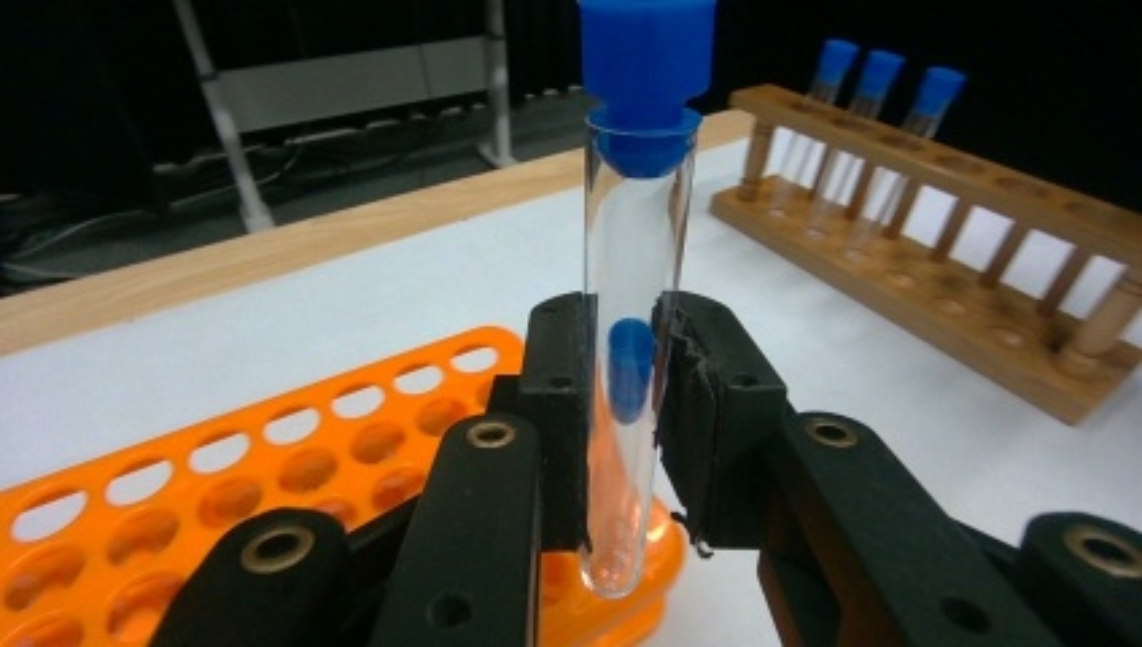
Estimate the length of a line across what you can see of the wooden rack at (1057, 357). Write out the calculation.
Actual size ~ 21.5 cm
Edge pixels: (737, 188), (1125, 326)
Size in pixels = sqrt((1125 - 737)**2 + (326 - 188)**2) = 412 px
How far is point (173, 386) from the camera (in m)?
0.27
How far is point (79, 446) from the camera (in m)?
0.25
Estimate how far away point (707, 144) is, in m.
0.56
